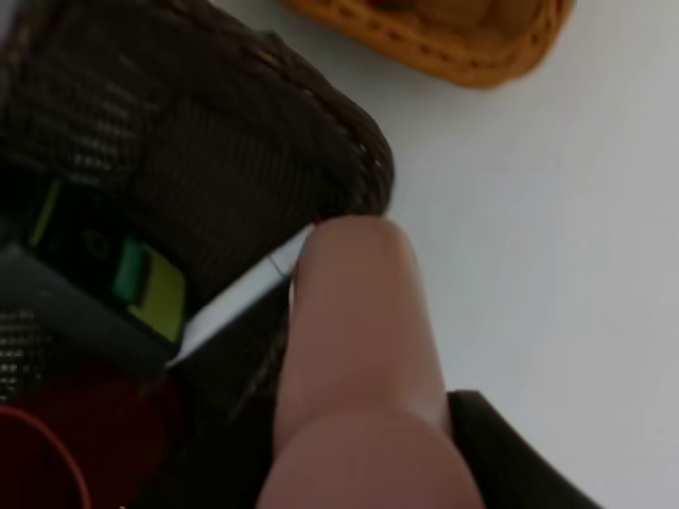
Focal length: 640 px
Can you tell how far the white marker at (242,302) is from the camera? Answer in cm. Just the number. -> 36.5
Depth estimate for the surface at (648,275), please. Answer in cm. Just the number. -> 32.8
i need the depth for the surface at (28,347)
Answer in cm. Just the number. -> 40.2
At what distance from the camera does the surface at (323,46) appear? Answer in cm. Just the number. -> 35.1
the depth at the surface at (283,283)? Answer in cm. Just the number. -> 36.1
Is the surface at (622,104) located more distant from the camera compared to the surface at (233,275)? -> no
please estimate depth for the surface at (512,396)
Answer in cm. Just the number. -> 34.7
